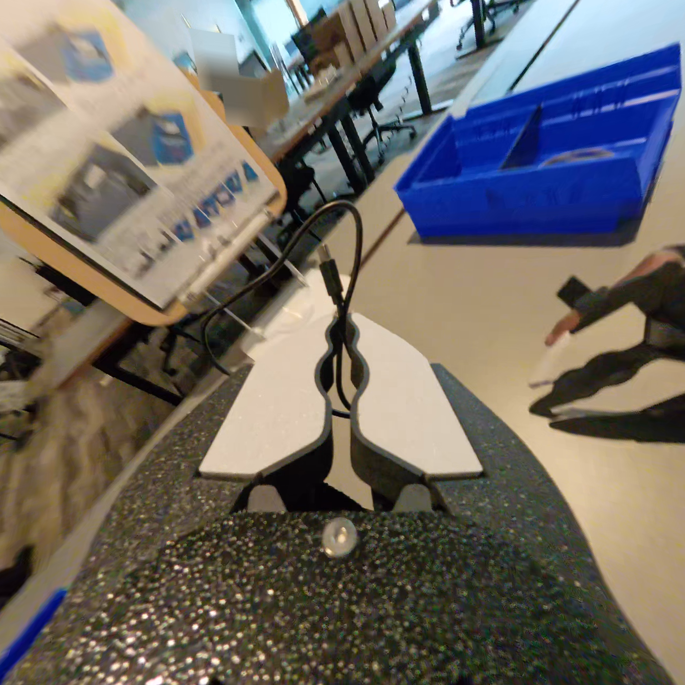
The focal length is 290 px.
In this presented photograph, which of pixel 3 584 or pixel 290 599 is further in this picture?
pixel 3 584

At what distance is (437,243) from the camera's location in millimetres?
484

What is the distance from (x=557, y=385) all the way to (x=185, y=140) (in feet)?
1.88

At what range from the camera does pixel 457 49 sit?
11.462ft

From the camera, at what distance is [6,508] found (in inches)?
91.20

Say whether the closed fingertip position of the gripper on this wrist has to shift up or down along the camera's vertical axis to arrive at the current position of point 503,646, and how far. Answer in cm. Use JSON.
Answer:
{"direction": "down", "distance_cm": 5.1}

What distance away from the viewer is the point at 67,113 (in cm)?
36.1

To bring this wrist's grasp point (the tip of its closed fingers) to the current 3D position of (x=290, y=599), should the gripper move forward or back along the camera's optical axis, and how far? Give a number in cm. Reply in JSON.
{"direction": "back", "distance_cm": 10.1}

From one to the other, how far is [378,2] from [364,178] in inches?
43.84

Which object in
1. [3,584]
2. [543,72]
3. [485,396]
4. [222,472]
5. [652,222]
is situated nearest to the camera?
[222,472]

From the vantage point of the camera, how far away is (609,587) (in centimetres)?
19.7

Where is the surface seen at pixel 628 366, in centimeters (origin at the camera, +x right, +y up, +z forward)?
(22.5, -1.9, 22.7)

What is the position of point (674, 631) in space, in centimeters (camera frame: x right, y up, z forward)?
(20.3, -17.7, 17.6)

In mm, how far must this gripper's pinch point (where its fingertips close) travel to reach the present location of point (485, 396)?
234

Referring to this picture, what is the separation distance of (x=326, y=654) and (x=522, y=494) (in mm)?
47

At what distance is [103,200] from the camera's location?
38.3 cm

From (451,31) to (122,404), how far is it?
621.3 centimetres

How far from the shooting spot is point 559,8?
2.840 feet

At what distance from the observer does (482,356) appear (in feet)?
1.10

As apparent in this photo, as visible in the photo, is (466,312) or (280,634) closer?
(280,634)

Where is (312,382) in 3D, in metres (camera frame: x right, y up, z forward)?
(-0.009, -0.012, 0.089)

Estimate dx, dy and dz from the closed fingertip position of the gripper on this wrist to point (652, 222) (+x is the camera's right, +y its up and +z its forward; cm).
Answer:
(35.7, 12.8, 18.6)

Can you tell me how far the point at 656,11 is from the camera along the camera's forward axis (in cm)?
60.8

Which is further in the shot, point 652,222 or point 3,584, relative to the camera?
point 3,584

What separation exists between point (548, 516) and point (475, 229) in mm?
471

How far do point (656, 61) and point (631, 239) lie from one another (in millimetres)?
229

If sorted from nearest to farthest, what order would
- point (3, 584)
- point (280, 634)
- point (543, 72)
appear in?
point (280, 634)
point (543, 72)
point (3, 584)
